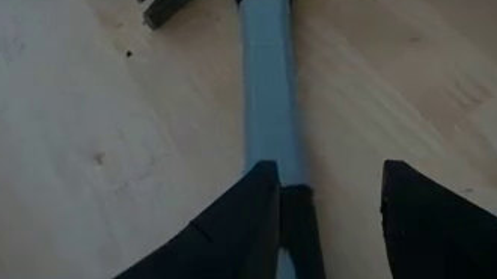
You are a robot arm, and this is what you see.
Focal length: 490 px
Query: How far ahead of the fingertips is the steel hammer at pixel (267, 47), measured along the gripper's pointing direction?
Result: 9.1 cm
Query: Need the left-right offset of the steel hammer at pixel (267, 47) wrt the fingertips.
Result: 1.6 cm to the left
